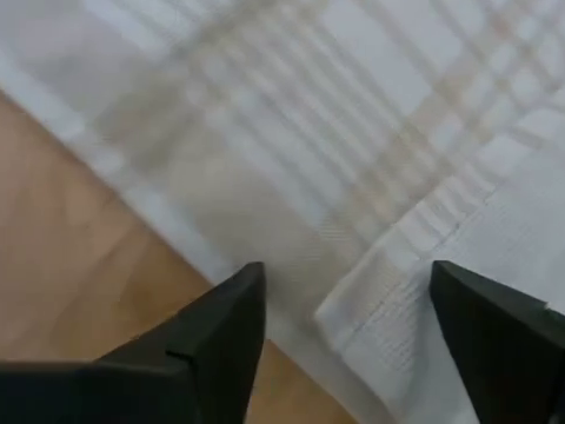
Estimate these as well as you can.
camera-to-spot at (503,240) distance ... 129 mm
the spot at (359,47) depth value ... 125 mm
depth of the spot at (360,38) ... 125 mm
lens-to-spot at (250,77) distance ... 116 mm
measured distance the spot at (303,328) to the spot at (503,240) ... 78 mm
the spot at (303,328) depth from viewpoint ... 113 mm
